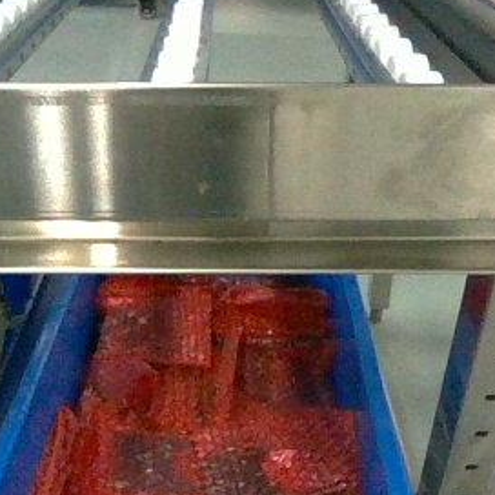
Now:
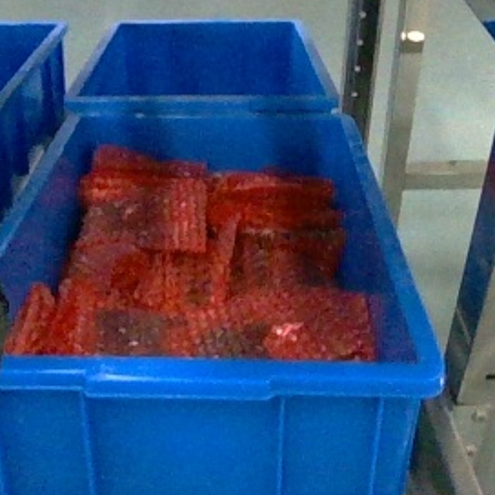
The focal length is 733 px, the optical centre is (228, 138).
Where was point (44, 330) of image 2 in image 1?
[70, 458]
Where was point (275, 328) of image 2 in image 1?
[272, 454]
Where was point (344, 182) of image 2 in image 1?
[335, 295]
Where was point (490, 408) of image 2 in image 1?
out of view
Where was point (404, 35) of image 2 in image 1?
hidden
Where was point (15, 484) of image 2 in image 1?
out of view
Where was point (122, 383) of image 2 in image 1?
out of view
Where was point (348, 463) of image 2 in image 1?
out of view
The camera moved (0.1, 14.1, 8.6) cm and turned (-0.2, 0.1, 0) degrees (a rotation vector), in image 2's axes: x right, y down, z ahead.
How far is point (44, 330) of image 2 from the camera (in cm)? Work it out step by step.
In image 1: (70, 458)
Lens distortion: small
Corrected for the turn = (70, 458) rotated by (0.2, -0.1, 0) degrees = (69, 455)
Shift in y = 455 - 330 = 125 px
Pixels from centre = 455 - 138 = 317 px
Depth = (focal length × move down - pixels from centre × move ahead) / shift = (733 × 14.1 - 317 × 8.6) / 125 = (10335.3 - 2726.2) / 125 = 7609.1 / 125 = 60.9 cm
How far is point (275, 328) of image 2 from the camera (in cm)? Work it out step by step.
In image 1: (272, 454)
Lens distortion: small
Corrected for the turn = (272, 454) rotated by (0.2, -0.1, 0) degrees = (271, 451)
Shift in y = 451 - 328 = 123 px
Pixels from centre = 451 - 138 = 313 px
Depth = (focal length × move down - pixels from centre × move ahead) / shift = (733 × 14.1 - 313 × 8.6) / 123 = (10335.3 - 2691.8) / 123 = 7643.5 / 123 = 62.1 cm
